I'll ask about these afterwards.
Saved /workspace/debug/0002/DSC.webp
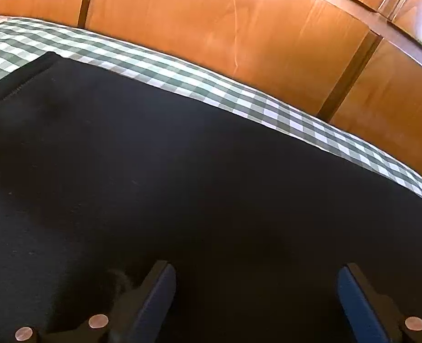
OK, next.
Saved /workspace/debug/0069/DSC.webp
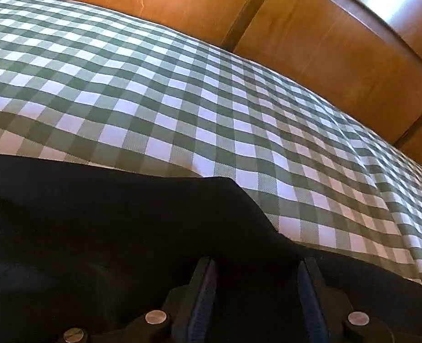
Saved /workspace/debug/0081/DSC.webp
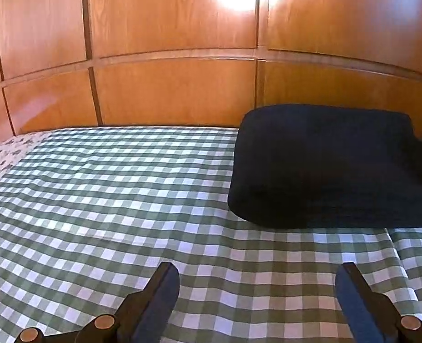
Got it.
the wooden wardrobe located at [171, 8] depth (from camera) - 47.7 cm
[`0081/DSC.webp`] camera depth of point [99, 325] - 7.1 cm
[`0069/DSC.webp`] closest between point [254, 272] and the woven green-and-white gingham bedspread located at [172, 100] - point [254, 272]
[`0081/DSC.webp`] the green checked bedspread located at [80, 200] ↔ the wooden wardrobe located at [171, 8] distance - 38.4 cm
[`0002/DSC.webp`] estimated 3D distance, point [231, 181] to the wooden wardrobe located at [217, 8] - 24.5 cm
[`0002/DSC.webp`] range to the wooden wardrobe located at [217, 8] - 30.4 cm
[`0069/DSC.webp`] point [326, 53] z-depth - 35.5 cm
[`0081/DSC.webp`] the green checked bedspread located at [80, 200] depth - 37.3 cm
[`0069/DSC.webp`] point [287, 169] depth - 20.2 cm
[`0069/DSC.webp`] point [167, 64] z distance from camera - 24.1 cm
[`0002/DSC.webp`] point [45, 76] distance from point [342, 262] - 26.7 cm
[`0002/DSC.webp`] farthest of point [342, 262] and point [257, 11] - point [257, 11]
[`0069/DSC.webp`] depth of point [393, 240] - 20.1 cm
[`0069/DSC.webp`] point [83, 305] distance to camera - 9.1 cm
